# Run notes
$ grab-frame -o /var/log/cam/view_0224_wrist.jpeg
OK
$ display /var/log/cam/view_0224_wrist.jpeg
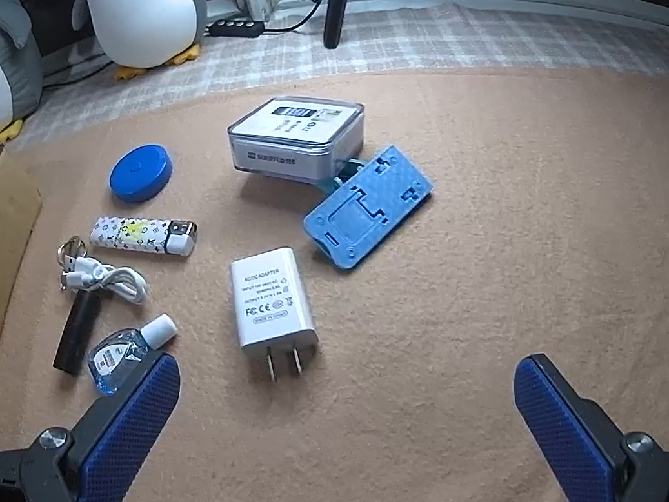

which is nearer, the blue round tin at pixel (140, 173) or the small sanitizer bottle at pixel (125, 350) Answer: small sanitizer bottle
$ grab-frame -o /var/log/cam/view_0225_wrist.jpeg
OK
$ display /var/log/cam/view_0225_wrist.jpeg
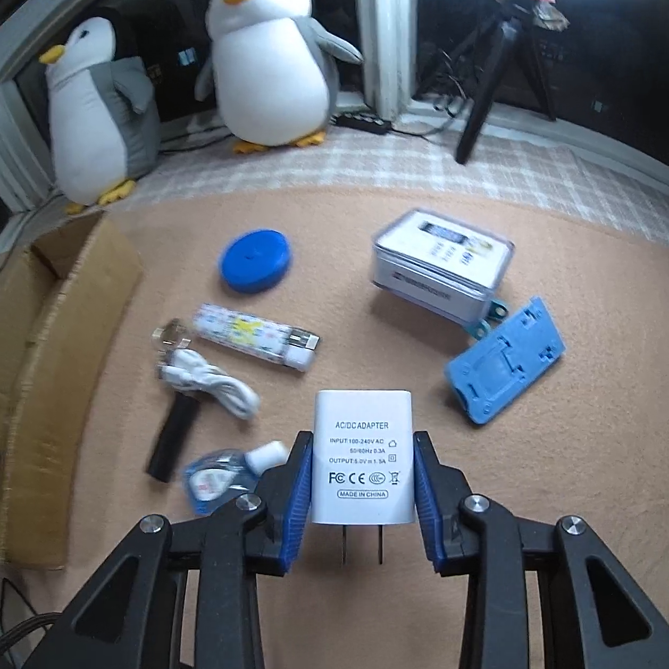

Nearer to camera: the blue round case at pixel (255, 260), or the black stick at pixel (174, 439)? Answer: black stick
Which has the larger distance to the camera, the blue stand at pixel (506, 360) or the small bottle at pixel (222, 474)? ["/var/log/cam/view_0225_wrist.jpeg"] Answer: blue stand
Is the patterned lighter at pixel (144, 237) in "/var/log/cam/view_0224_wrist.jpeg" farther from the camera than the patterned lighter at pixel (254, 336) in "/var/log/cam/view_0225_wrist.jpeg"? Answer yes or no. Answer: Yes
